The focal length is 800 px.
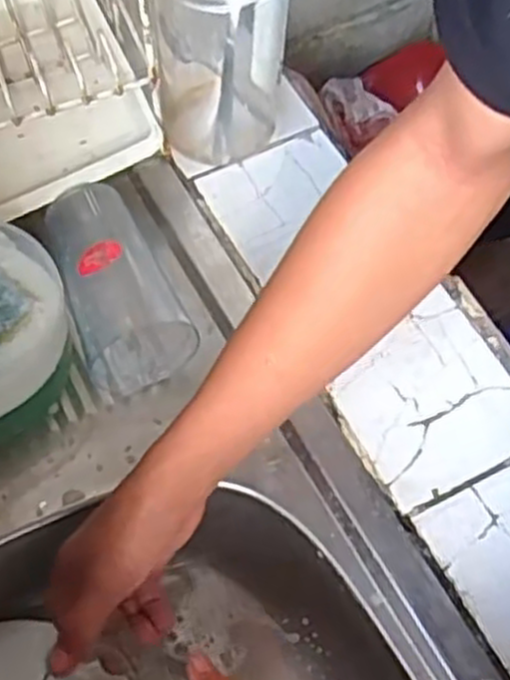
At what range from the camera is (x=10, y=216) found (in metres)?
0.56

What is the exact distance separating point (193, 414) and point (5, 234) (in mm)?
203

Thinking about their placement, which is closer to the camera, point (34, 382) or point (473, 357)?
point (34, 382)

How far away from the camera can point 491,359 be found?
571mm

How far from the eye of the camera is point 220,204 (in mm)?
618

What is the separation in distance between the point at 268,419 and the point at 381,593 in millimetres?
140

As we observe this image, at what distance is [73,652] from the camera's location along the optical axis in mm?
430

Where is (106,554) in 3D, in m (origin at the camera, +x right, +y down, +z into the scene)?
(-0.082, 0.118, 0.429)

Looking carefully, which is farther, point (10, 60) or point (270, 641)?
point (10, 60)

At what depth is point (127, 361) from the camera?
1.801 ft

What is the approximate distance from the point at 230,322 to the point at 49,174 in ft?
0.61

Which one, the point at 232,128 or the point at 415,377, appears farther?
the point at 232,128

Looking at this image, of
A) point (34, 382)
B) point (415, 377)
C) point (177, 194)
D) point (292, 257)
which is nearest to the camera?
point (292, 257)

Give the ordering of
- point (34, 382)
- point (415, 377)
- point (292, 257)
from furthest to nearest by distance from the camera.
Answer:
point (415, 377) → point (34, 382) → point (292, 257)

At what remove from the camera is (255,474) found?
1.745 feet

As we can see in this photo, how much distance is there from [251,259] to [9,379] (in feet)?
0.65

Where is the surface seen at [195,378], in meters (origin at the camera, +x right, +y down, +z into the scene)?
(-0.042, 0.027, 0.553)

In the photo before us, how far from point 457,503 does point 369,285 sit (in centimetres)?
18.2

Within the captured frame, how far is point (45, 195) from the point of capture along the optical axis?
564 mm

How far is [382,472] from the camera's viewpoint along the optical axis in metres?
0.52

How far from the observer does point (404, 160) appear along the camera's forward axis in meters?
0.39

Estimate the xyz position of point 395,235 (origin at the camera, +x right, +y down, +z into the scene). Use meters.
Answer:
(0.068, -0.051, 0.403)

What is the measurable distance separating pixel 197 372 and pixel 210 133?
196mm
